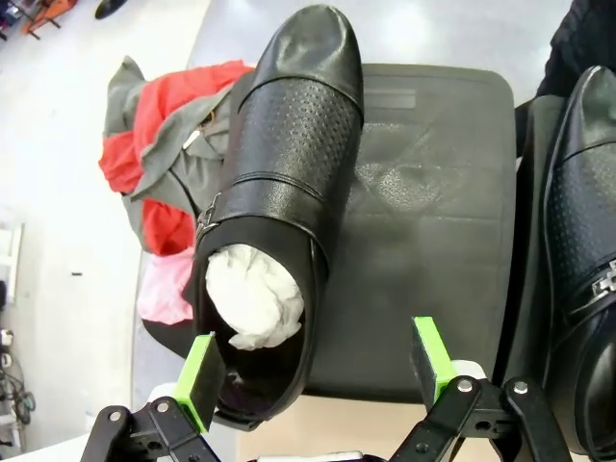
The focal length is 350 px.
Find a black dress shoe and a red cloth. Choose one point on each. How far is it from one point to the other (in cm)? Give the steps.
Black dress shoe: at (279, 204), depth ≈ 16.9 cm
Red cloth: at (167, 226), depth ≈ 69.9 cm
Offset in the image plane ≈ 28.7 cm
Depth offset = 69.9 - 16.9 = 53.0 cm
Straight-line distance = √(offset in the image plane² + depth offset²) = √(28.7² + 53.0²) = 60.3 cm
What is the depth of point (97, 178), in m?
1.590
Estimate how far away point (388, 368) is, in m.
0.248
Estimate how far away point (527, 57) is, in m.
1.173
